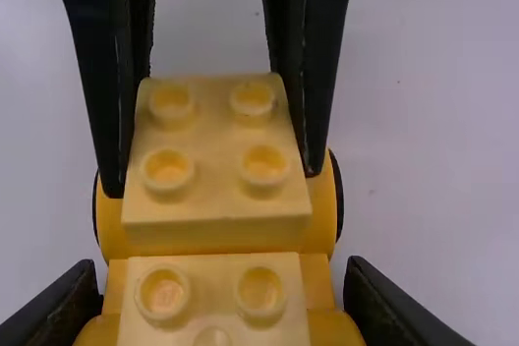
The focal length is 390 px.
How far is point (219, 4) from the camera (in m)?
0.18
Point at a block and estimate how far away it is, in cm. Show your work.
Position in the image: (209, 313)
Endpoints: (121, 312), (306, 312)
Size in the image = 306 - 121 = 185 px
Actual size ≈ 3.1 cm
Distance = focal length × actual size / size in the image = 390 × 3.1 / 185 = 6.5 cm
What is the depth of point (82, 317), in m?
0.07
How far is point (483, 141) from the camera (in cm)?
12.9
